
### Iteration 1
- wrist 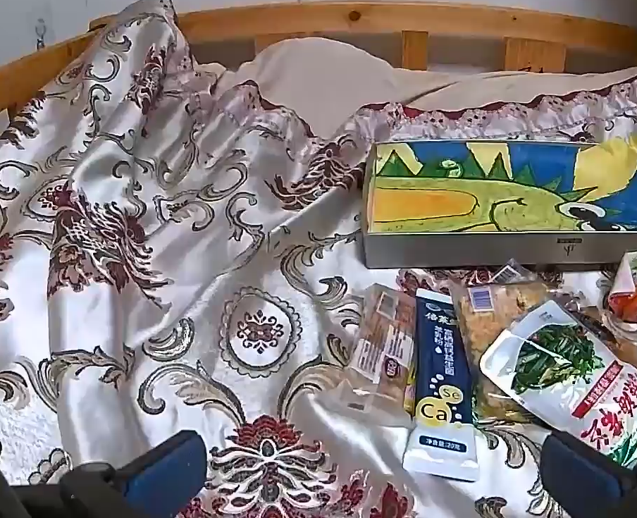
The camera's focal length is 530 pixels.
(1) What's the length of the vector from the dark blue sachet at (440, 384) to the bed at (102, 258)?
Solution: 10.4 inches
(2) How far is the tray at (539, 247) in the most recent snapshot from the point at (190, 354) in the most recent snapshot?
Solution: 12.2 inches

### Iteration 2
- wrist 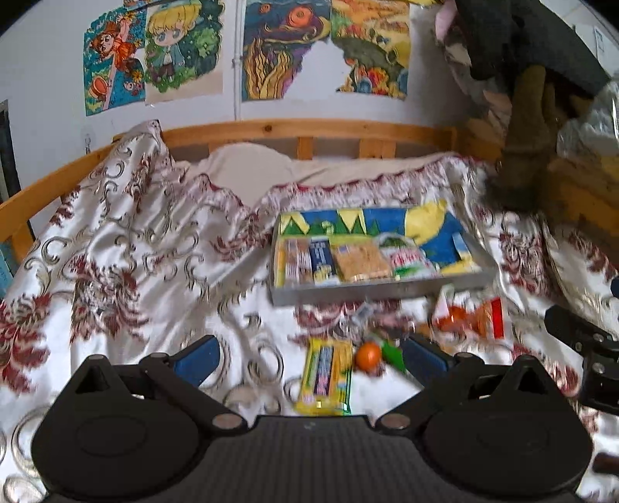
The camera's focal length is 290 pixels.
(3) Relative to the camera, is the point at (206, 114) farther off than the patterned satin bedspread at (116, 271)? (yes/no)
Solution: yes
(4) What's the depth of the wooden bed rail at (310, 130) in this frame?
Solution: 30.5 inches
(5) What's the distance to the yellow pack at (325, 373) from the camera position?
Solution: 12.0 inches

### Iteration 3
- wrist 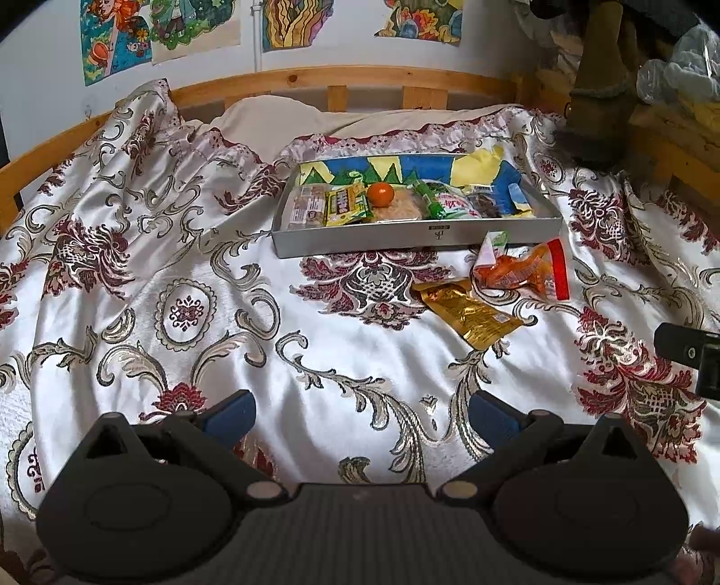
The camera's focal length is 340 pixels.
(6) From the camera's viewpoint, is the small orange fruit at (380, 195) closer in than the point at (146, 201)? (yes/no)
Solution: yes
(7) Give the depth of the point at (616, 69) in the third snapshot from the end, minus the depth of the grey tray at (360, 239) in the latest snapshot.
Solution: 19.4 inches
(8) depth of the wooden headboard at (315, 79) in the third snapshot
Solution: 26.4 inches
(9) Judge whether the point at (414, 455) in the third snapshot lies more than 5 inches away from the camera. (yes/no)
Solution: yes
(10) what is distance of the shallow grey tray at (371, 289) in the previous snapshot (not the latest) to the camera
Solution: 15.3 inches
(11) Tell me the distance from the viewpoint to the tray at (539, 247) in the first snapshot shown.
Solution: 17.3 inches
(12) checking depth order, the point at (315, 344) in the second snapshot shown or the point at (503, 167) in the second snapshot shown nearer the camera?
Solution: the point at (315, 344) in the second snapshot shown
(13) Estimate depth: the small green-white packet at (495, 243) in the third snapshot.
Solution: 14.1 inches
